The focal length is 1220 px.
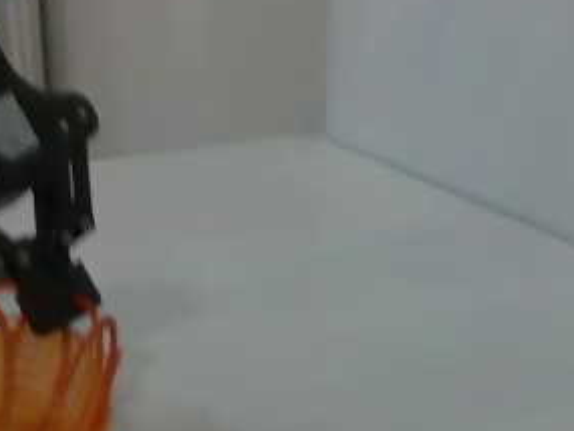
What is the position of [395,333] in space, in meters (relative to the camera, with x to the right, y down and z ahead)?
(0.048, 0.052, 0.534)

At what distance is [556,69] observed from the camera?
635mm

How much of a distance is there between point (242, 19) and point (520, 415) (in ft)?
2.347

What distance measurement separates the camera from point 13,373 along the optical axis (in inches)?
15.85

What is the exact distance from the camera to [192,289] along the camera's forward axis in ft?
1.901

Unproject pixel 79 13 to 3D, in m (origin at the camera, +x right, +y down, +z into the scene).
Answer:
(-0.256, -0.249, 1.517)

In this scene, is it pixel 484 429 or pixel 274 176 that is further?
pixel 274 176

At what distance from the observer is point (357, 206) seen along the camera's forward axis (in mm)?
701

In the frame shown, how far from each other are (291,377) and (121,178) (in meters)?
0.300

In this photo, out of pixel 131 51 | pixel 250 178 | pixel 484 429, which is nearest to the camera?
pixel 484 429

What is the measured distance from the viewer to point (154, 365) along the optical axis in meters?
0.499

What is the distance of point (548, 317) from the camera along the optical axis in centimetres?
55.2

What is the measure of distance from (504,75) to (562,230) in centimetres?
9.1

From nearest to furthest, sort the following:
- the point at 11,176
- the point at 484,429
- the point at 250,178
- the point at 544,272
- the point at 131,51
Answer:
the point at 11,176, the point at 484,429, the point at 544,272, the point at 250,178, the point at 131,51

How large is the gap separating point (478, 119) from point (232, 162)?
6.80 inches

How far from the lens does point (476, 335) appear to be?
0.532 m

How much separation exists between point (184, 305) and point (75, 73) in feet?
3.464

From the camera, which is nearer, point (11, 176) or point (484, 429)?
point (11, 176)

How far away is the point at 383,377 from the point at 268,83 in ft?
2.066

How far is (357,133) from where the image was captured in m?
0.813

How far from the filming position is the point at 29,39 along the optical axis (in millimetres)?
1643

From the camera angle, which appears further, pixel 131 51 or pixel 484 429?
pixel 131 51

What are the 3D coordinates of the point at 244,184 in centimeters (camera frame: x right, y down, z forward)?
(-2.6, -1.9, 74.5)
